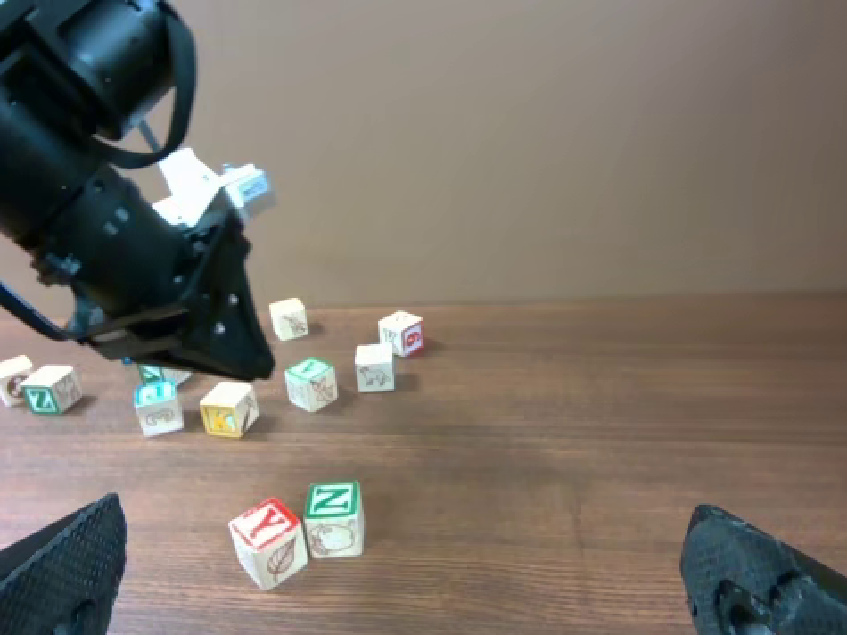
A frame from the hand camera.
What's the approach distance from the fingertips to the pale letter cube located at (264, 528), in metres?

0.17 m.

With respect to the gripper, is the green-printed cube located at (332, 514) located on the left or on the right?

left

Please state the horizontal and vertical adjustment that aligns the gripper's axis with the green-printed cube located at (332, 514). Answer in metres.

The gripper should go 0.04 m left and 0.16 m down.

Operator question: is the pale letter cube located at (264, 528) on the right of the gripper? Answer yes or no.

no

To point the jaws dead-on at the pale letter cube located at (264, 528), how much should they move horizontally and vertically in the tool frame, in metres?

The alignment correction needed for the pale letter cube located at (264, 528) in the gripper's frame is 0.08 m left and 0.16 m down.

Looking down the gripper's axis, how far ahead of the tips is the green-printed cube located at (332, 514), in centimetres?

Looks like 18 cm.

